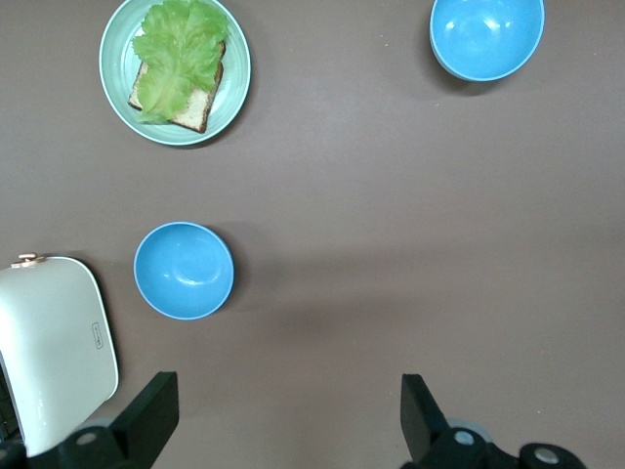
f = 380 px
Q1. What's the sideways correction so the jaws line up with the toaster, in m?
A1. About 0.306 meters left.

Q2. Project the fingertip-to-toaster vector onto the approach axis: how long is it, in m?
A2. Close to 0.285 meters.

